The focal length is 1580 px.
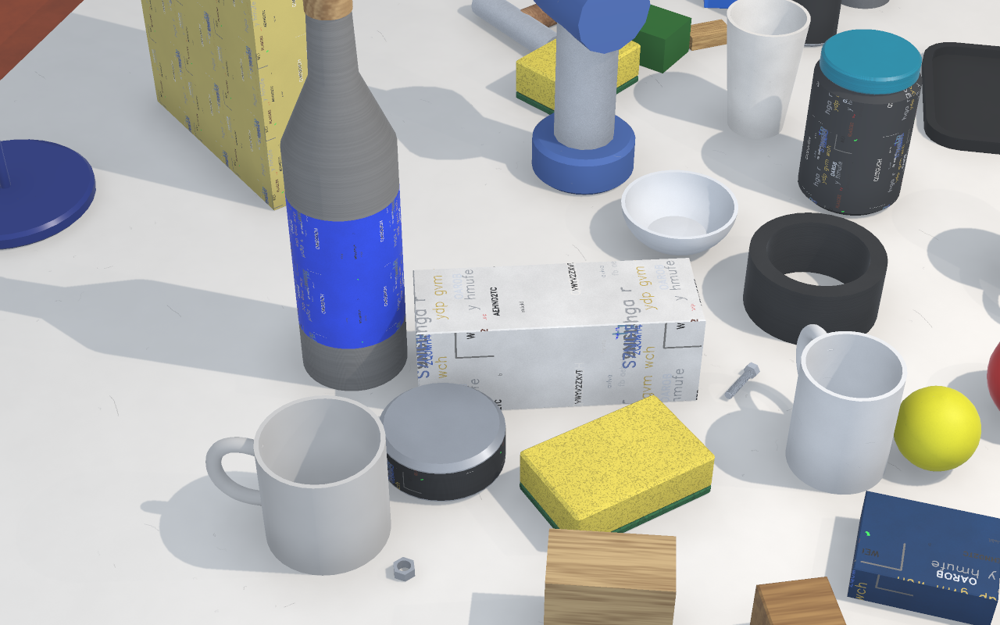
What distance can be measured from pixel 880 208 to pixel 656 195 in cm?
18.1

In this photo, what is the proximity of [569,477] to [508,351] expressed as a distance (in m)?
0.11

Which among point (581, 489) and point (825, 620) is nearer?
point (825, 620)

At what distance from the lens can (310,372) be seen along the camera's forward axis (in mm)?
1126

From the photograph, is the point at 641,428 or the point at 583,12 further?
the point at 583,12

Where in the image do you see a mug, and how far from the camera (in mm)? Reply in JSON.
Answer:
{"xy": [839, 425], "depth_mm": 1004}

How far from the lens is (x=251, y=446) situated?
3.211 feet

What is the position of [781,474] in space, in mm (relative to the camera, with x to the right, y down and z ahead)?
(188, 108, 1056)

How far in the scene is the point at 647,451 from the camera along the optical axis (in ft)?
3.36

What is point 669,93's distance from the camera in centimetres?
141.7

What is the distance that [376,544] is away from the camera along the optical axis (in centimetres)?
99.5

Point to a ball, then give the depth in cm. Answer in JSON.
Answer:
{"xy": [937, 428], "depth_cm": 102.2}

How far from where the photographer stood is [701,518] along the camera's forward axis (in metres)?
1.03

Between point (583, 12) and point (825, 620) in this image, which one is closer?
point (825, 620)

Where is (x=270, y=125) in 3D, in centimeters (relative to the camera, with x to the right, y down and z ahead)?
(-17.9, -14.6, 123.1)

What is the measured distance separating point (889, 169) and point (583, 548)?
48.5cm

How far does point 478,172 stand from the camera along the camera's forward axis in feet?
4.34

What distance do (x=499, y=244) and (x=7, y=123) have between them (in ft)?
1.52

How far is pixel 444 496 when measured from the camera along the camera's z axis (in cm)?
102.8
